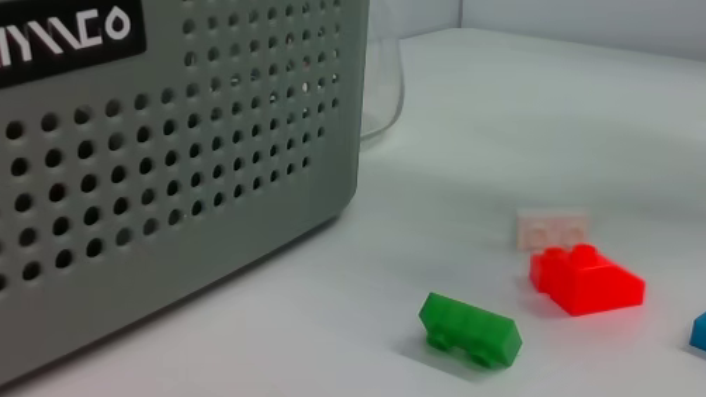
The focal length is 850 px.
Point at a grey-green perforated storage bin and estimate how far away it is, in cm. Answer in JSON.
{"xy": [146, 96], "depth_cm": 26.3}
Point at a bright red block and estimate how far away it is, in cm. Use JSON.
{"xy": [584, 280], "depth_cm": 31.0}
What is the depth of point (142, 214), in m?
0.27
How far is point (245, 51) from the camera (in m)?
0.30
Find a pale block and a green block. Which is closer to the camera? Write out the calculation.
Pale block: pixel (552, 225), depth: about 36.5 cm
Green block: pixel (469, 331), depth: about 27.4 cm
Compare the depths: 27.4 < 36.5
Closer: green block
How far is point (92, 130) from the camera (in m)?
0.25
